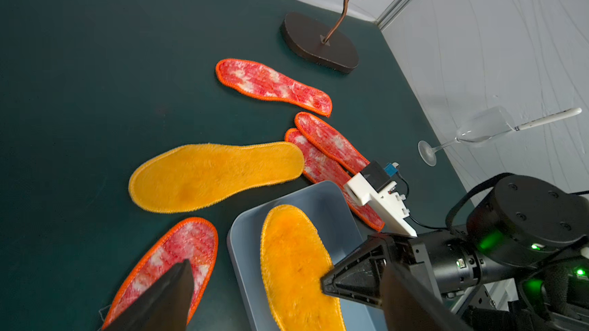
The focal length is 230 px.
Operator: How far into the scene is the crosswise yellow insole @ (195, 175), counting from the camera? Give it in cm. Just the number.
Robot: 29.1
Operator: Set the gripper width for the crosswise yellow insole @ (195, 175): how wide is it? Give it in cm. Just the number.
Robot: 7.3
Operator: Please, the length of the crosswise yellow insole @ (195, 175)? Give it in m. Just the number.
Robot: 0.229
